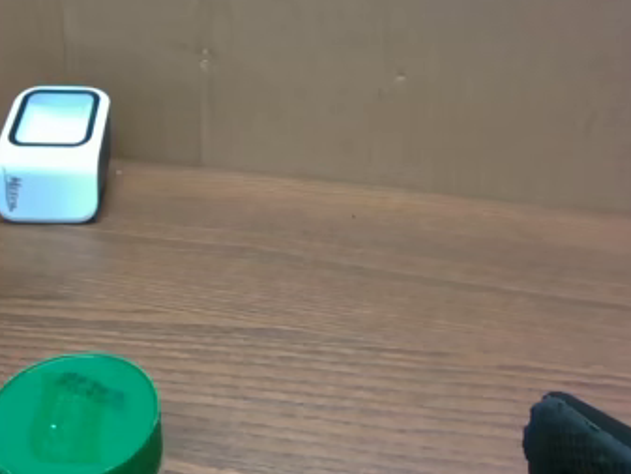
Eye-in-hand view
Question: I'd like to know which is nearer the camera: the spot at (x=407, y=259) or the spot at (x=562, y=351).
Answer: The spot at (x=562, y=351)

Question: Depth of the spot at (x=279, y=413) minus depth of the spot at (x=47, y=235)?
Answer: Around -13.9 centimeters

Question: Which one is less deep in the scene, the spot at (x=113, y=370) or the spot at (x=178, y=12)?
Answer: The spot at (x=113, y=370)

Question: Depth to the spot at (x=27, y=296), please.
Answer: Around 41.4 centimeters

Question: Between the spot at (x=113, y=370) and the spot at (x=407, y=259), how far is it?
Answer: Around 31.5 centimeters

